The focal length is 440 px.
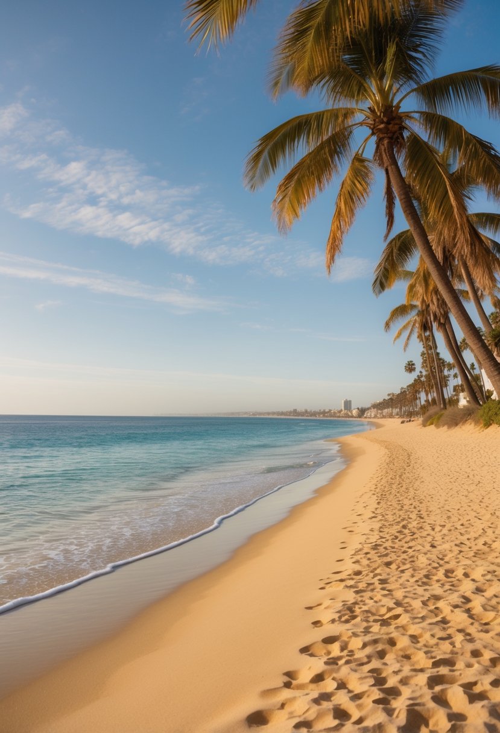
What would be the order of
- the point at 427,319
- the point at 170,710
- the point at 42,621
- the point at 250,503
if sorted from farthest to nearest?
the point at 427,319
the point at 250,503
the point at 42,621
the point at 170,710

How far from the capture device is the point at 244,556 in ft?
23.4

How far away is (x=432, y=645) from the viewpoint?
3.24 meters

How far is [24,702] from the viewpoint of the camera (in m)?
3.34

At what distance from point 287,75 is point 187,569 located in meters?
10.1

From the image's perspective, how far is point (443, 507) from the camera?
8.20 m

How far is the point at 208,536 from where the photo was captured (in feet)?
28.6

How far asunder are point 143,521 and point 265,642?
7104mm

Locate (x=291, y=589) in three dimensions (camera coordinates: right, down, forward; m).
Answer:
(0.47, 2.58, 5.05)

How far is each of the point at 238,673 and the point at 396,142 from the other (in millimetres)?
9602

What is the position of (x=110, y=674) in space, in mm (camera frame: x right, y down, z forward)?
(-1176, 2588, 3676)

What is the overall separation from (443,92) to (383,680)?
33.6 feet

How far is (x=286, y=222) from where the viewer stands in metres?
10.3

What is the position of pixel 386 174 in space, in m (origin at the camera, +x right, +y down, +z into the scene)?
(3.09, -4.35, 9.91)

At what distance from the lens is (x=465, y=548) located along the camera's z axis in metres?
5.62

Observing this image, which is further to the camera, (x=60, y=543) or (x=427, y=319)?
(x=427, y=319)

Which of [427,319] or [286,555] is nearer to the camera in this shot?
[286,555]

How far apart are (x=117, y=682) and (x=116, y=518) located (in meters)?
7.55

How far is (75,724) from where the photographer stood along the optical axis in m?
2.94

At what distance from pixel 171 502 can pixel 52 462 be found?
16699mm

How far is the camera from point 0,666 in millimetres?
3898

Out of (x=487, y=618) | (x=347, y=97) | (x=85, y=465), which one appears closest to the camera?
(x=487, y=618)
